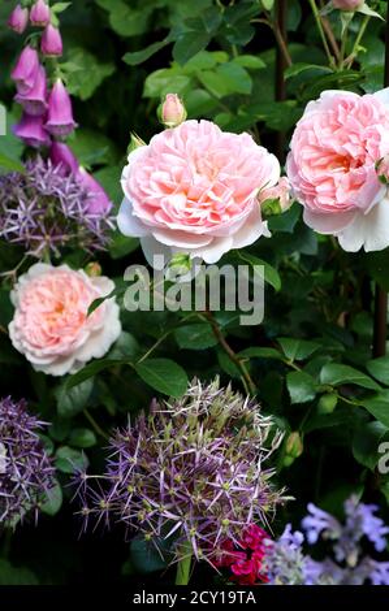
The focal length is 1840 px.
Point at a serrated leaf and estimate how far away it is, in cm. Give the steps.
Pixel: (345, 376)
Edge pixels: (321, 371), (379, 385)
Apparent size = √((379 - 321)² + (385 - 371)²) = 60 px
Physical size ≈ 3.7 cm
Distance from the camera = focal length · physical size / apparent size = 1840 · 3.7 / 60 = 113.5 cm
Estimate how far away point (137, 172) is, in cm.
108.9
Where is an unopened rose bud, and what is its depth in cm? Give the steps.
Pixel: (276, 198)
Edge pixels: (263, 215), (288, 180)
Apparent size = √((288 - 263)² + (215 - 180)²) = 43 px
Physical size ≈ 2.5 cm
Distance from the camera = focal length · physical size / apparent size = 1840 · 2.5 / 43 = 107.0 cm
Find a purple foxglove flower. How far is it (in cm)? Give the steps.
Pixel: (60, 112)
Edge pixels: (59, 78), (61, 137)
Apparent size = √((61 - 59)² + (137 - 78)²) = 59 px
Physical size ≈ 4.2 cm
Distance from the camera = focal length · physical size / apparent size = 1840 · 4.2 / 59 = 131.0 cm
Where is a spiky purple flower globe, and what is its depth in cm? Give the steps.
Pixel: (189, 473)
Edge pixels: (85, 518), (277, 434)
Apparent size = √((277 - 85)² + (518 - 434)²) = 210 px
Physical size ≈ 12.3 cm
Distance from the camera = focal length · physical size / apparent size = 1840 · 12.3 / 210 = 107.8 cm
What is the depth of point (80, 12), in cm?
170.5
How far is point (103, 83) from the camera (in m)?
1.69
